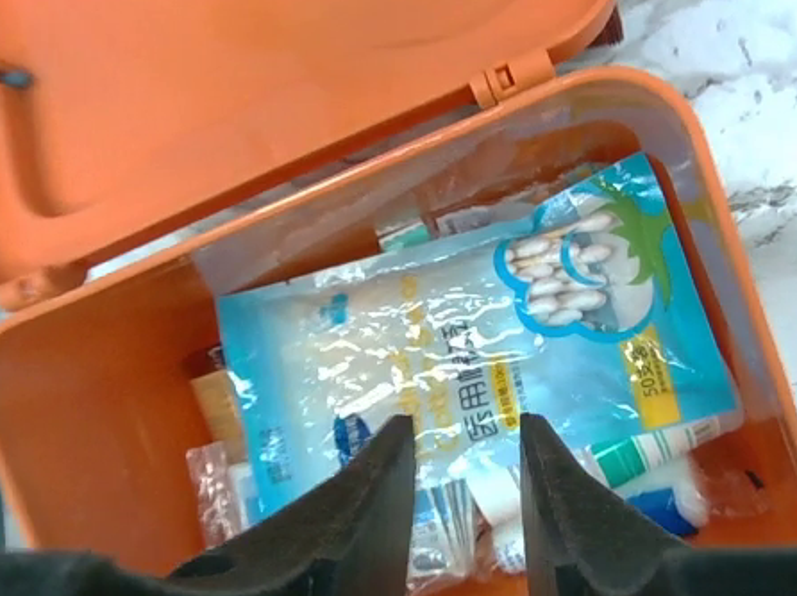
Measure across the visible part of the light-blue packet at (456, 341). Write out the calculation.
Physical size ~ 17.3 cm
Opposite edges: (238, 398), (693, 280)
Size in the image = sqrt((693 - 238)**2 + (398 - 280)**2) = 470 px
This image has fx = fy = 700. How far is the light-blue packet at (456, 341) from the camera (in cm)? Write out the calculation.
Depth = focal length * physical size / size in the image = 700 * 17.3 / 470 = 25.8 cm
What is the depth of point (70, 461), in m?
0.222
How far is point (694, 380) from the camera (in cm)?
23.1
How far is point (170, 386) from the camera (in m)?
0.272
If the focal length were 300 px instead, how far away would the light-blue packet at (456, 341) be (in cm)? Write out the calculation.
Depth = focal length * physical size / size in the image = 300 * 17.3 / 470 = 11.0 cm
